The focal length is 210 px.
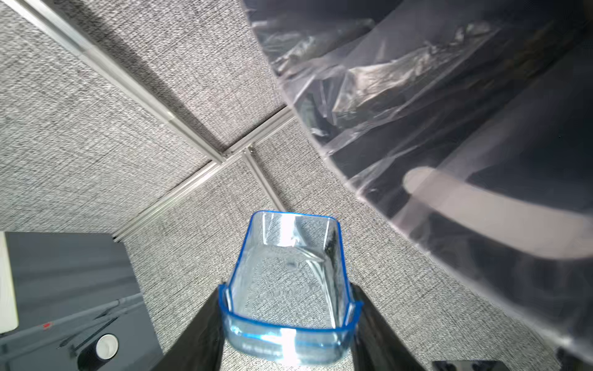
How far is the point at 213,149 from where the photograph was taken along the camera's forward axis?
698 mm

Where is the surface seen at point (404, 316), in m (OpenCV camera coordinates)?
(0.350, 0.385, 0.629)

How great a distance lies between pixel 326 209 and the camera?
72.1 cm

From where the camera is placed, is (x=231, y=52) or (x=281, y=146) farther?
(x=281, y=146)

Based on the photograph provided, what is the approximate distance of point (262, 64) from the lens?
0.593m

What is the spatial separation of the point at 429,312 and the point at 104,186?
39.64 inches

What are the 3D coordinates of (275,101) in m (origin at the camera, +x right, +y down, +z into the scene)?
(-0.048, -0.271, 0.767)

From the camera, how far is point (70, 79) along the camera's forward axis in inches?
14.09

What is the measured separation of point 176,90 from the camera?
500 millimetres

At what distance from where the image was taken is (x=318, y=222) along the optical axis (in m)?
0.126

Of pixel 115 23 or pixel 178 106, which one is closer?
pixel 115 23

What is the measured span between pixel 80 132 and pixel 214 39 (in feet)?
1.110

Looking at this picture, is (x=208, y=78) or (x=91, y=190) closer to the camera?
(x=208, y=78)

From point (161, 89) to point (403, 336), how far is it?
906 millimetres

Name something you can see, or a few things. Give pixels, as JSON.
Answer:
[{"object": "clear blue tray", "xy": [288, 273]}]

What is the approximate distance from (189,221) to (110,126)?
1.348ft

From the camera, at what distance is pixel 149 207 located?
0.788 m

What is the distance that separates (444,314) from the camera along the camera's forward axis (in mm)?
617
